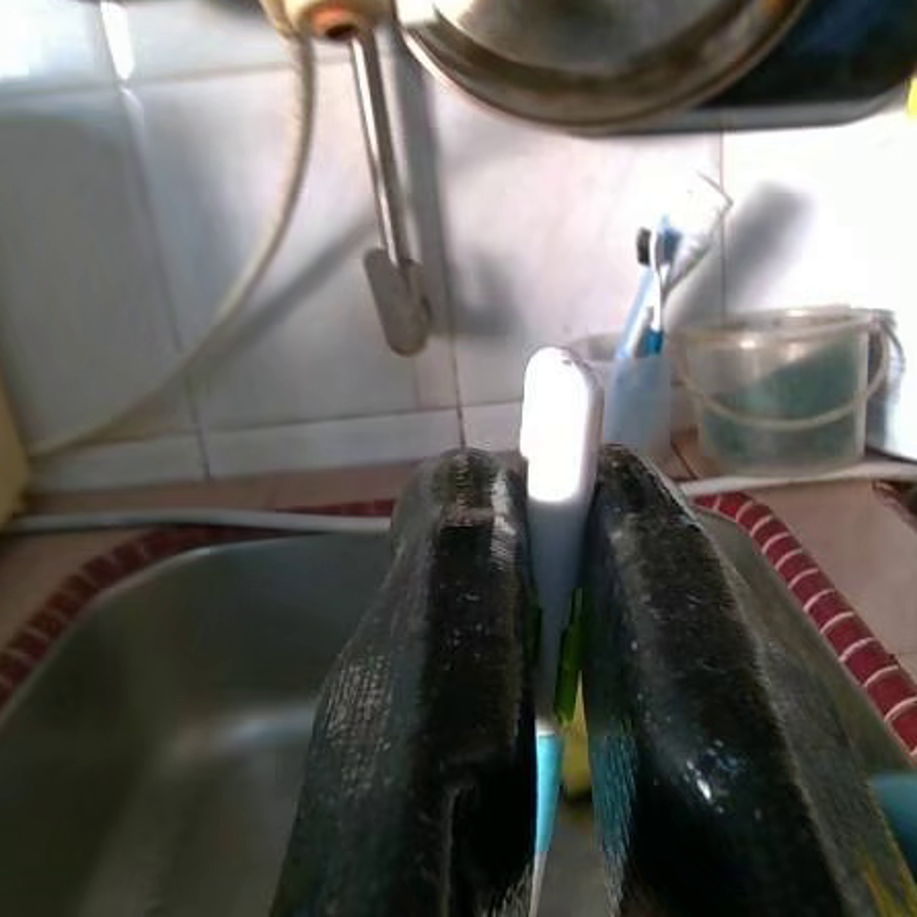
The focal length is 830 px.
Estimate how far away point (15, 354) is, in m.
0.565
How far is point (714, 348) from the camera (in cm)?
48.0
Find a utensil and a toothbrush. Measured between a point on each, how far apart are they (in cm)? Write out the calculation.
Utensil: pixel (593, 31), depth ≈ 44.7 cm
Toothbrush: pixel (562, 393), depth ≈ 8.1 cm
Offset in the image plane ≈ 21.3 cm
Depth offset = 44.7 − 8.1 = 36.6 cm
Straight-line distance = √(offset in the image plane² + depth offset²) = √(21.3² + 36.6²) = 42.3 cm
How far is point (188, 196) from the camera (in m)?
0.535
